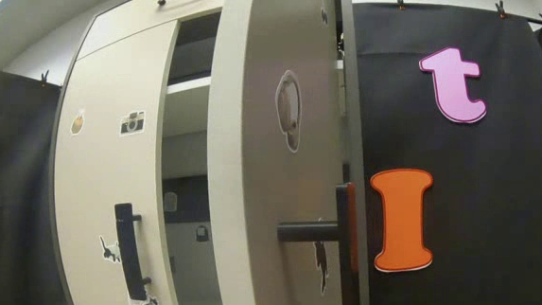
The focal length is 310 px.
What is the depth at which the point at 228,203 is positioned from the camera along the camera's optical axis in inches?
4.29

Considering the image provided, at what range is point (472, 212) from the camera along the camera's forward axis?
717 mm

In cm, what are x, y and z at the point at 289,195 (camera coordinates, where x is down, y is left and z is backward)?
(2.4, -0.9, -15.0)

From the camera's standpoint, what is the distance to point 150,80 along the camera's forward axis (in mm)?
350

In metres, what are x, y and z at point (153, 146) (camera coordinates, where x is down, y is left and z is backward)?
(-0.014, 0.132, -0.325)

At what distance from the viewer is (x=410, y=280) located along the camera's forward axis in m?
0.70

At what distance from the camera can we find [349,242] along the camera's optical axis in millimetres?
110

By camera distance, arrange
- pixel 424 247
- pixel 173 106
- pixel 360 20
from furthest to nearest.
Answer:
1. pixel 360 20
2. pixel 424 247
3. pixel 173 106

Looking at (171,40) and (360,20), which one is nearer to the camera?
(171,40)

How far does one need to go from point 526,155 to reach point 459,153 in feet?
0.84

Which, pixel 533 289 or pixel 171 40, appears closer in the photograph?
pixel 171 40

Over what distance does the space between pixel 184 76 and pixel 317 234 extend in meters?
0.83

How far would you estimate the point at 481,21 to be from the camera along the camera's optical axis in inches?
35.62

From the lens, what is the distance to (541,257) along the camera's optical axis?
2.003 feet

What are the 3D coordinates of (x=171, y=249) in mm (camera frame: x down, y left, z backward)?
(283, 289, -778)

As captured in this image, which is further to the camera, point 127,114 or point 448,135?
point 448,135

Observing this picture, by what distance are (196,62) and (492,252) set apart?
1.03 m

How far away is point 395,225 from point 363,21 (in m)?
0.82

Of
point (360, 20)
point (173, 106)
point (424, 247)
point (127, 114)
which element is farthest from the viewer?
point (360, 20)

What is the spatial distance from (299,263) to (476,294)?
0.85m

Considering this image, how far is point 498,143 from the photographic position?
757 mm

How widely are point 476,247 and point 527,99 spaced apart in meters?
0.64

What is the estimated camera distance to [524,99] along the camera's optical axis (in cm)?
77.7
